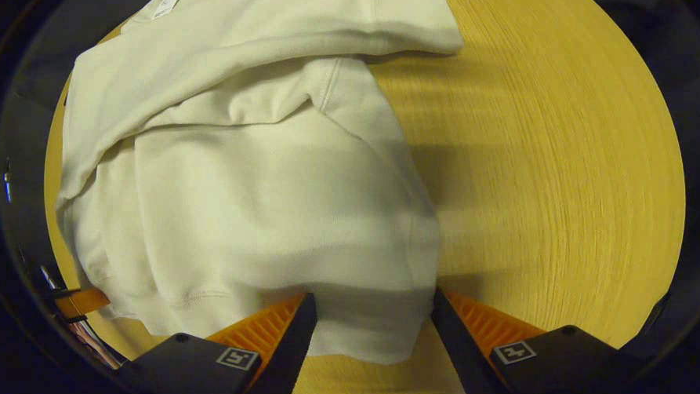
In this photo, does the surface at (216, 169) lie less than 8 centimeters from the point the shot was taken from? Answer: no
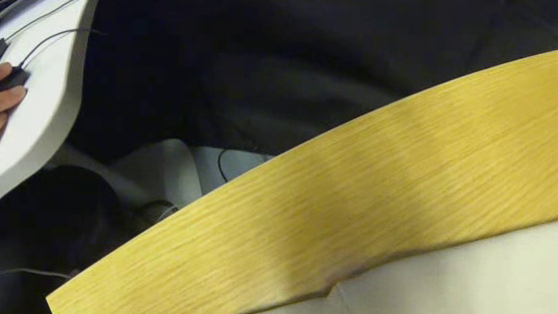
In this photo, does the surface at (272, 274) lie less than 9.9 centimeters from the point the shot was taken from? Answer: no
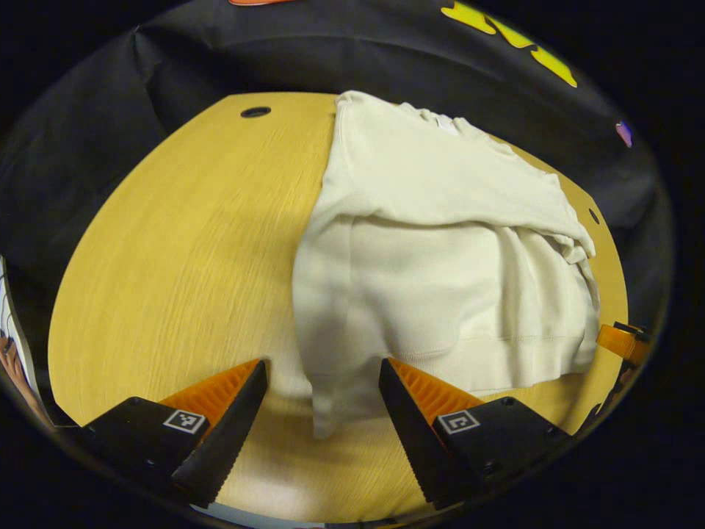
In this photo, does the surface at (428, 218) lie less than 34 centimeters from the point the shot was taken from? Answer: yes
